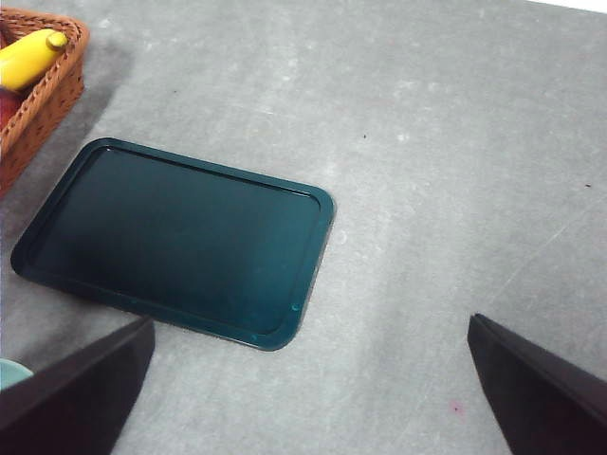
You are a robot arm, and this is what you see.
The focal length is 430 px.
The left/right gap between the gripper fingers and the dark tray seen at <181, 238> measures 12.1 cm to the left.
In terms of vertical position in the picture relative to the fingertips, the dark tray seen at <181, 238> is further up.
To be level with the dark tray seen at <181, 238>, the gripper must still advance 26.4 cm.
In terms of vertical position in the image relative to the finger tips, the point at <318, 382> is further down.
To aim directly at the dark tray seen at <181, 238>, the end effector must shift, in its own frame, down.
